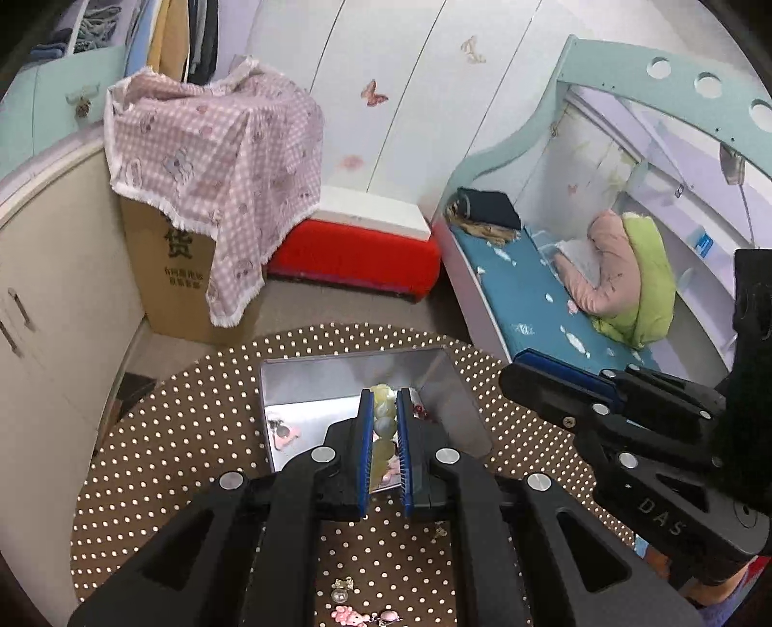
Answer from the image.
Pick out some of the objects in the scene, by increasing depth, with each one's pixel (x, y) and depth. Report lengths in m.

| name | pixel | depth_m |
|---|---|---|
| gray metal tray | [315, 392] | 0.230 |
| pink checkered blanket | [234, 160] | 0.531 |
| cardboard box | [171, 266] | 0.747 |
| pink pillow | [618, 292] | 1.028 |
| blue bed mattress | [529, 305] | 1.050 |
| white flat box | [339, 205] | 1.204 |
| red storage bench | [315, 249] | 1.212 |
| folded dark clothes | [491, 207] | 1.265 |

